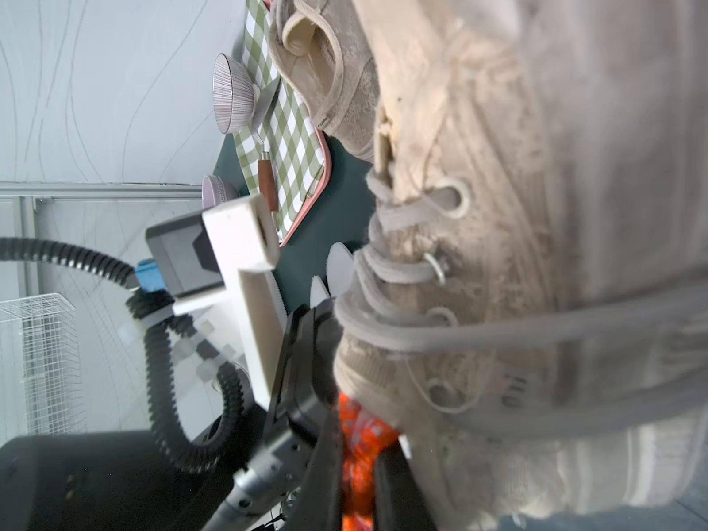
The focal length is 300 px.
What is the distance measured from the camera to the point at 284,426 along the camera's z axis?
0.135 meters

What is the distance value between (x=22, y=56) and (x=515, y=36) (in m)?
0.672

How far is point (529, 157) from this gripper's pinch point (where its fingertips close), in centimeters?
8.6

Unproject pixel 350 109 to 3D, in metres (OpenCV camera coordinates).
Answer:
(-0.003, -0.113, 0.228)

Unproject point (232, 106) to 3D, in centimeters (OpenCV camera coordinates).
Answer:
(-18.5, -22.6, 44.7)

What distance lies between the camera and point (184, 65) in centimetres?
50.9

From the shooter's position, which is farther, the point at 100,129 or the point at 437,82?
the point at 100,129

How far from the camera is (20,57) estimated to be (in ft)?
1.362

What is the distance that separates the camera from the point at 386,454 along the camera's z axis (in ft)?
0.220

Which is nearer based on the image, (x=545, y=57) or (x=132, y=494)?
(x=545, y=57)

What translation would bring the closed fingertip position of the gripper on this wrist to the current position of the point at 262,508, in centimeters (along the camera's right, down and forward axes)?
(-5.2, 8.2, 7.7)

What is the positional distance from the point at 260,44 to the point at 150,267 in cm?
44.5

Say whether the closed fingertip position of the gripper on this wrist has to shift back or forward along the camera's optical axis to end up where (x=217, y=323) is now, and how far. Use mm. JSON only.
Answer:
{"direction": "forward", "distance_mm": 47}

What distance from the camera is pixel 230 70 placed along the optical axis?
0.430 metres

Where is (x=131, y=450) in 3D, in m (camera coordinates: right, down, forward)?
(-0.097, 0.075, 0.128)

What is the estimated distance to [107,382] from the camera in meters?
0.658

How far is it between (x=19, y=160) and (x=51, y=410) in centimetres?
47.2

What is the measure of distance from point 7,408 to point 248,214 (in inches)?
31.93

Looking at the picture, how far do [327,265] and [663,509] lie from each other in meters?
0.315

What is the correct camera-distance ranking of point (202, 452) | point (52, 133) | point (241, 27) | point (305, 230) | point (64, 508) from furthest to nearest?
point (52, 133), point (241, 27), point (305, 230), point (202, 452), point (64, 508)

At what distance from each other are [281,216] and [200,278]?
0.341 metres

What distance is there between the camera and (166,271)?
130mm

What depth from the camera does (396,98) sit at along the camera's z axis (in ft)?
0.230

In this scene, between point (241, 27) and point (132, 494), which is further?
point (241, 27)

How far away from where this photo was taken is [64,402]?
0.611 meters

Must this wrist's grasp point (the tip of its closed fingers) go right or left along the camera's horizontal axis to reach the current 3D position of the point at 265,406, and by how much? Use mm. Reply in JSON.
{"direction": "left", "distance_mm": 43}

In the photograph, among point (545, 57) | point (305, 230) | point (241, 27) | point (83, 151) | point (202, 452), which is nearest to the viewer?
point (545, 57)
